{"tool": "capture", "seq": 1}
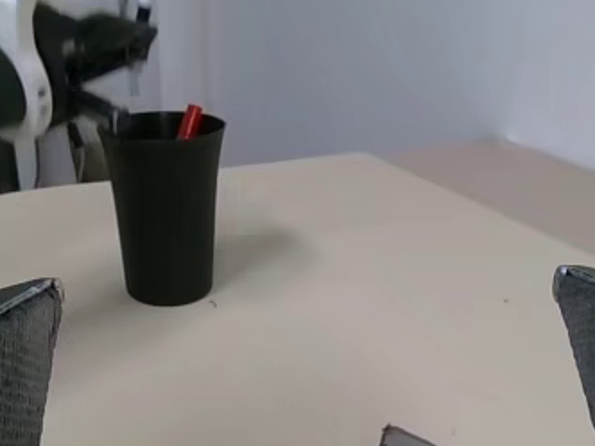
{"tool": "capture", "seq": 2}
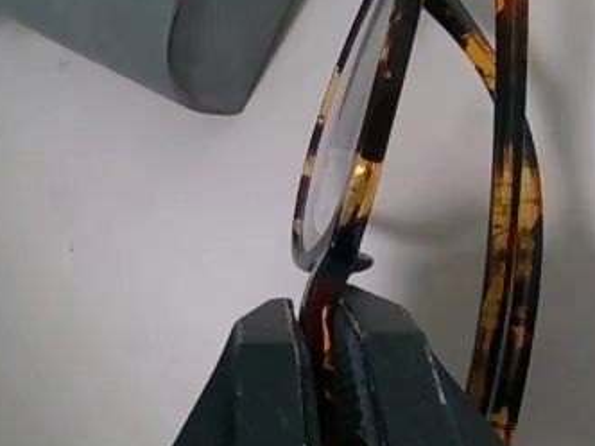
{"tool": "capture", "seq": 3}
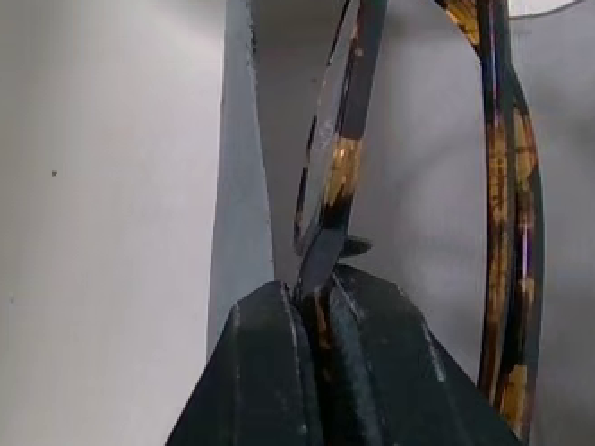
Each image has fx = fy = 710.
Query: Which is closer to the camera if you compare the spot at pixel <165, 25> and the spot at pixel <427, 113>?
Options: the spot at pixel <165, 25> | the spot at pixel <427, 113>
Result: the spot at pixel <427, 113>
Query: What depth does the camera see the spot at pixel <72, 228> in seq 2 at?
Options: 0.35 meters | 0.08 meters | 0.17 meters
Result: 0.17 meters
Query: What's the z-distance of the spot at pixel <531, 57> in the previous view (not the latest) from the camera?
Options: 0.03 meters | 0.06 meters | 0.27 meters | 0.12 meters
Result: 0.12 meters
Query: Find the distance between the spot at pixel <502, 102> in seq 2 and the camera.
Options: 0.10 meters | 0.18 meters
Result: 0.10 meters
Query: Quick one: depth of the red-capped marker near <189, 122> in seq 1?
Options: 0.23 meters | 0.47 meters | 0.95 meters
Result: 0.47 meters
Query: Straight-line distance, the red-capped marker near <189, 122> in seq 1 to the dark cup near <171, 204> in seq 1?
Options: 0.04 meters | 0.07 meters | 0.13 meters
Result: 0.07 meters
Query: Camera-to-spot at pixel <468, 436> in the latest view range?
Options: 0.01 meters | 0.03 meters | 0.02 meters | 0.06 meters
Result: 0.06 meters
